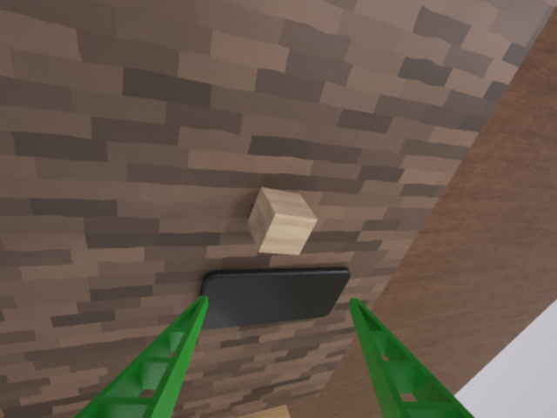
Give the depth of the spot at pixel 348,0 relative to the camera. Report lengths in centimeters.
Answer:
Close to 15.9 cm.
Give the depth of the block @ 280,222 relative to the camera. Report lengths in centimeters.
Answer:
Close to 19.1 cm.
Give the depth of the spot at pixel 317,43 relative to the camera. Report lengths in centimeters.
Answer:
Close to 16.7 cm.
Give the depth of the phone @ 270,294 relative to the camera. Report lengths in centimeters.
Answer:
Close to 26.9 cm.
